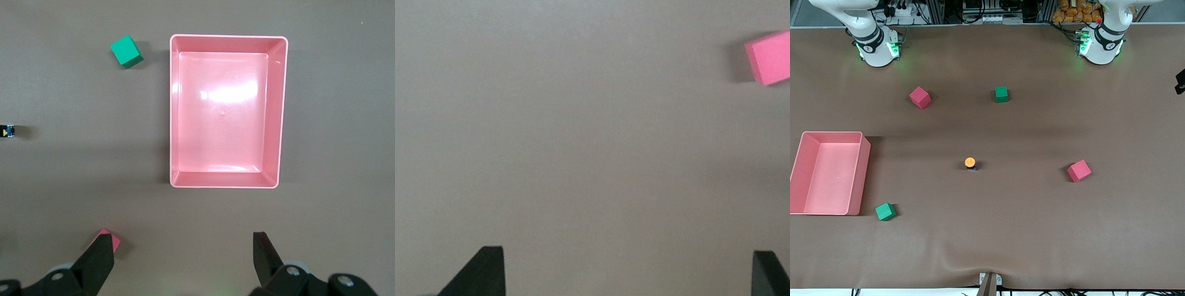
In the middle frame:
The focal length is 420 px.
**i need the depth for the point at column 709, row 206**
66.0 centimeters.

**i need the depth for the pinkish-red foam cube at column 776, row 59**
52.7 centimeters.

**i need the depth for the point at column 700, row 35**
59.5 centimeters.

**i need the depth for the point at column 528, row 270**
75.3 centimeters.

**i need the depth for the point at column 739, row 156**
63.0 centimeters.

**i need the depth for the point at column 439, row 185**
74.3 centimeters.

